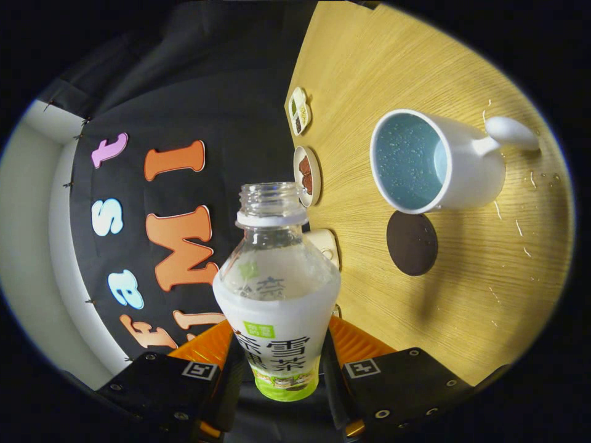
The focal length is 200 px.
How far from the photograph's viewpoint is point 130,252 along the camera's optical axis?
2.054 feet

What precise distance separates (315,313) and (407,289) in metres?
0.225

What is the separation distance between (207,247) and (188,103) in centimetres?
76.5

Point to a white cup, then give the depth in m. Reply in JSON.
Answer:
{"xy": [437, 161], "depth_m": 0.146}

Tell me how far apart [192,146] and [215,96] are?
32.2cm

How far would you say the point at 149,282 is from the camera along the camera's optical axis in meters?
0.635

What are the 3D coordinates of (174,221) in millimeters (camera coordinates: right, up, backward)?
(-453, 6, -662)

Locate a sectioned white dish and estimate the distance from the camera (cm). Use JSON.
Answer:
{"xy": [300, 111], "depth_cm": 48.8}

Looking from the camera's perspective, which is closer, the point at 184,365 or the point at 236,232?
the point at 184,365

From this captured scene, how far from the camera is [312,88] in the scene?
0.403 metres

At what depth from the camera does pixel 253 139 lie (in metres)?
0.722

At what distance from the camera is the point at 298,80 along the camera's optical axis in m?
0.471

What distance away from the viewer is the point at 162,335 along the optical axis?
2.061ft

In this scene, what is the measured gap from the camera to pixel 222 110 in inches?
27.80

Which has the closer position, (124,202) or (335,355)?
(335,355)

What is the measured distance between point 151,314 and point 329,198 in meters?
0.898

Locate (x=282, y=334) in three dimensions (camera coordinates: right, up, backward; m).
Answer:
(-0.005, -0.060, -0.079)

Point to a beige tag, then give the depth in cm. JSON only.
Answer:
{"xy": [327, 245], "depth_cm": 44.4}

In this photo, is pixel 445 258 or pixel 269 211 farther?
pixel 445 258

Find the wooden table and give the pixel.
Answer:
(462, 295)

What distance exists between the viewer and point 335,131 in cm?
36.9

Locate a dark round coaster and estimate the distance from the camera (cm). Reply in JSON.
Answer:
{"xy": [412, 242], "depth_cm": 22.2}
